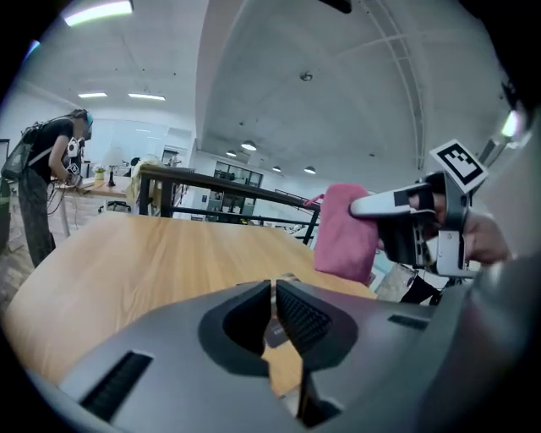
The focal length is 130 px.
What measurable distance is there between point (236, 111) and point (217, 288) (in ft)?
15.762

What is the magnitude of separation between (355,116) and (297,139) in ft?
7.638

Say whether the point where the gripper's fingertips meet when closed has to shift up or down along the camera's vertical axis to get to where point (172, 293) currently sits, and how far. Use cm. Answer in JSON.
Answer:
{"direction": "down", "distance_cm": 13.4}

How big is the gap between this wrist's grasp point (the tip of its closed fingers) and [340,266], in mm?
95

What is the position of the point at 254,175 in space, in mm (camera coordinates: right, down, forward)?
(-777, -2358, 6928)

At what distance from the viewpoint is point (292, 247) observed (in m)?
0.722

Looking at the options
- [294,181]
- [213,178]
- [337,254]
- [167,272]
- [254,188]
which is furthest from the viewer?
[294,181]

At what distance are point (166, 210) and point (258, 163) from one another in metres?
6.530

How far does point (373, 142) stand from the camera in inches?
114.96

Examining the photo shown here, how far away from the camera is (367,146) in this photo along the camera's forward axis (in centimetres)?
323.5

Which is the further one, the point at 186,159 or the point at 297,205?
the point at 186,159

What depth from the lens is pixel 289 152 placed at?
5648mm

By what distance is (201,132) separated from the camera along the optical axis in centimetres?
329.5

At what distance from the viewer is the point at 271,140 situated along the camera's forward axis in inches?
194.95

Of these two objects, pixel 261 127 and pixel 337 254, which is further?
pixel 261 127

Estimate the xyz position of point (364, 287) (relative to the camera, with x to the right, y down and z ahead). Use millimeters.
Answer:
(438, 323, 455)

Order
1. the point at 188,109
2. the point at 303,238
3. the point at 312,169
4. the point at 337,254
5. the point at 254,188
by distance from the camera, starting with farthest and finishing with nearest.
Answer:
1. the point at 312,169
2. the point at 188,109
3. the point at 303,238
4. the point at 254,188
5. the point at 337,254

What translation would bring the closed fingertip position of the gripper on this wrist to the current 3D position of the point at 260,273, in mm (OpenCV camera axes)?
(-36, 147, 320)

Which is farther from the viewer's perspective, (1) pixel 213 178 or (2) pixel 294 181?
(2) pixel 294 181

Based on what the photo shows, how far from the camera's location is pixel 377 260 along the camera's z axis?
2.816 ft

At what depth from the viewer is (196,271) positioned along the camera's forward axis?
1.130ft

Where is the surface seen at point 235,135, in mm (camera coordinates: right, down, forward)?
(-1486, -3658, 5032)

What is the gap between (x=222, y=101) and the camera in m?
2.916

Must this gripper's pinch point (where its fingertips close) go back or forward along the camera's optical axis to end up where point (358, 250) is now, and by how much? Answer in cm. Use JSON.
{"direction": "forward", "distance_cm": 3.1}

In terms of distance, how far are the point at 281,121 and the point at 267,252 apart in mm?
4433

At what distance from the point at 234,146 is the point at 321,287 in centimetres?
683.2

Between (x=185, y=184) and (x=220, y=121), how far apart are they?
495.5cm
